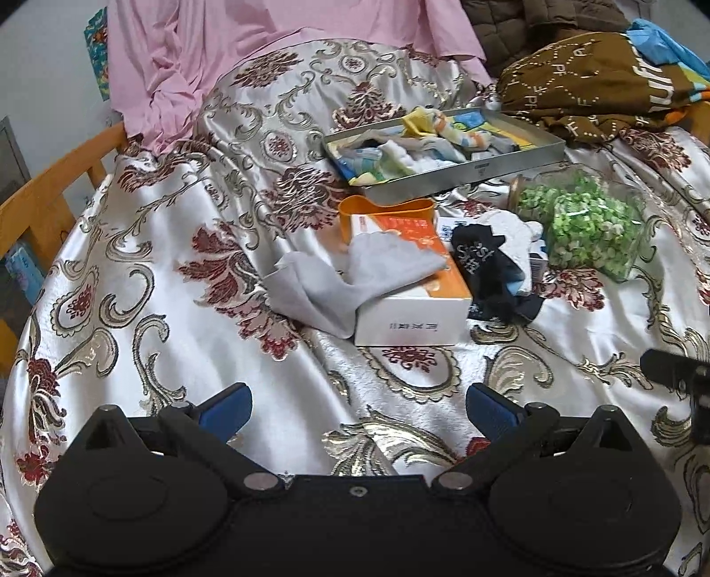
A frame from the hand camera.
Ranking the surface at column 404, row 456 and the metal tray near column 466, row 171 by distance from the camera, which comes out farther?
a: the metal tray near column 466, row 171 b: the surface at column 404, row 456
a: the metal tray near column 466, row 171

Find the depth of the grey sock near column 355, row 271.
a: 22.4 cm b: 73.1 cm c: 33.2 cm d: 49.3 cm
a: 22.4 cm

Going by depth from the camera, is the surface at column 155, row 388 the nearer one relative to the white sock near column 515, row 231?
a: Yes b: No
a: Yes

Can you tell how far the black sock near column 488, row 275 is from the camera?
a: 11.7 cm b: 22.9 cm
b: 22.9 cm

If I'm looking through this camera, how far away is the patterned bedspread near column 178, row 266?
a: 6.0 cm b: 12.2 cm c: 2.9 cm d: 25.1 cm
d: 25.1 cm

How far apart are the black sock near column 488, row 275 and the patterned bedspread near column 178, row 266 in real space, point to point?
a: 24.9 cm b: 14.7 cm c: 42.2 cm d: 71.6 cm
a: 24.9 cm

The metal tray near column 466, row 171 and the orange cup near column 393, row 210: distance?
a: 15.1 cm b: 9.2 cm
a: 15.1 cm

